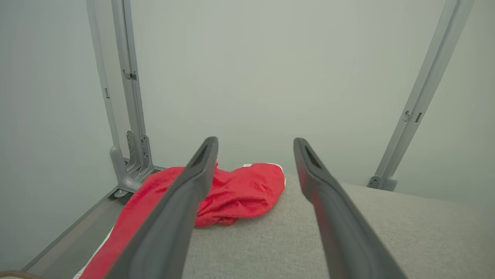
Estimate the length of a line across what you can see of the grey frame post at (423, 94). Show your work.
True size ≈ 7.1 cm
Edges: (411, 89), (432, 98)
Apparent size = sqrt((432 - 411)^2 + (98 - 89)^2) = 23 px
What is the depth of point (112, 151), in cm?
66.9
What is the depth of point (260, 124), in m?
0.708
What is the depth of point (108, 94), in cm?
61.0
